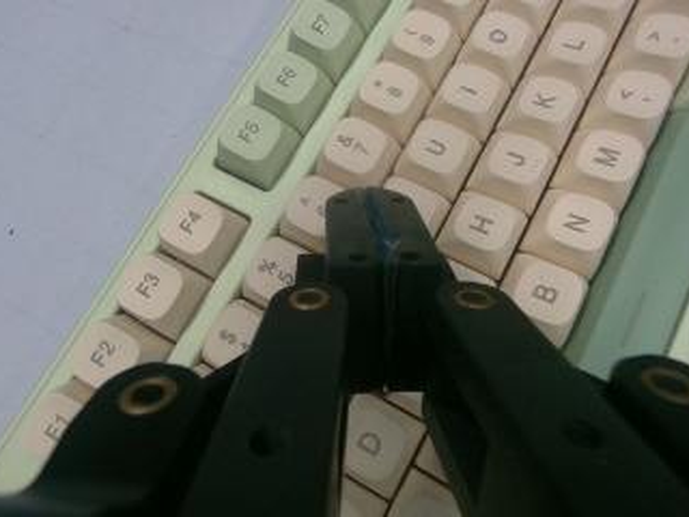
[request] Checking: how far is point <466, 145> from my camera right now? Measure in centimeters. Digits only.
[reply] 11.9
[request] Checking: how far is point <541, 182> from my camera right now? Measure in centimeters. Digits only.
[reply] 11.4
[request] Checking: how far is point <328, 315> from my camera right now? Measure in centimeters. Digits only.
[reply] 7.3
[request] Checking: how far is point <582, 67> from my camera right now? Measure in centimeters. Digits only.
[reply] 12.0
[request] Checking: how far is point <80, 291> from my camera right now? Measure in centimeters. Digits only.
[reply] 16.4
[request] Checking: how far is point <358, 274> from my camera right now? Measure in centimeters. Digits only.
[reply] 8.2
